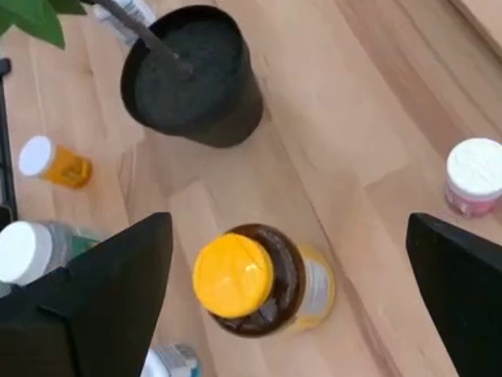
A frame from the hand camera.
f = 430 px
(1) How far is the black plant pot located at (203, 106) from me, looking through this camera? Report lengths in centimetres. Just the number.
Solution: 35.6
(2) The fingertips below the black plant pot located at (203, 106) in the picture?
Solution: yes
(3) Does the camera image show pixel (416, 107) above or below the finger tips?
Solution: above
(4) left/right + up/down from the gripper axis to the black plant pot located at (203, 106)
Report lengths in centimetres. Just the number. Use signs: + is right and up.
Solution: (-5.4, -3.2)
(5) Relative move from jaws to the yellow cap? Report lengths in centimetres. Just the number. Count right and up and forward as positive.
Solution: (-2.3, -9.1, +11.2)
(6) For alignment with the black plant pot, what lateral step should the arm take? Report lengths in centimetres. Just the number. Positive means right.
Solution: -5.4
